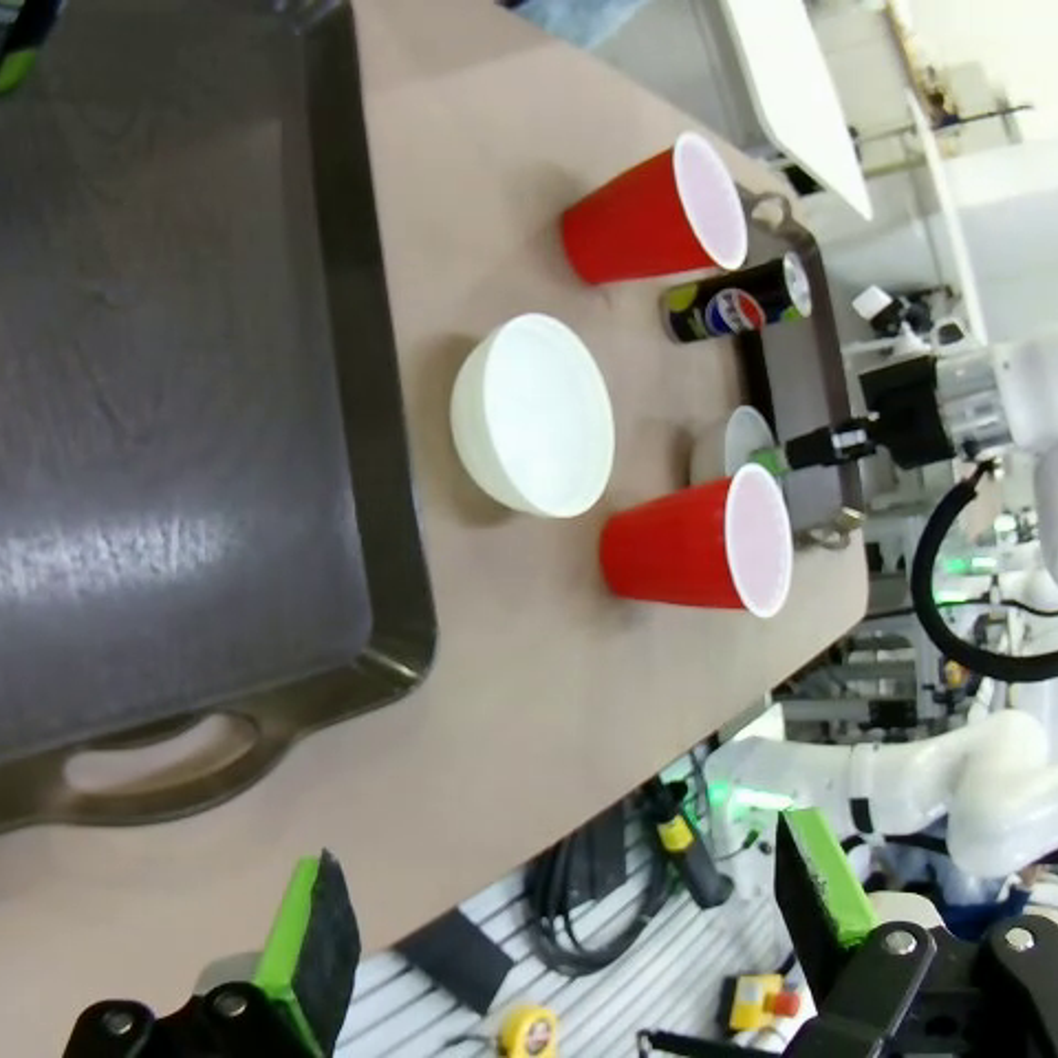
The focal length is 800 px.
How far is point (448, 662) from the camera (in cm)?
42.7
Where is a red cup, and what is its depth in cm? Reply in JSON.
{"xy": [668, 219], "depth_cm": 44.9}
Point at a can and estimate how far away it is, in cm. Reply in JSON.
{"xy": [737, 303], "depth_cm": 56.7}
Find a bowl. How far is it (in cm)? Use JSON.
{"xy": [532, 408], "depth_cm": 43.7}
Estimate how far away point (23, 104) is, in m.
0.25
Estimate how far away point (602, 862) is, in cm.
73.6
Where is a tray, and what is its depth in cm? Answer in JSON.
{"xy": [120, 512], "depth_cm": 29.2}
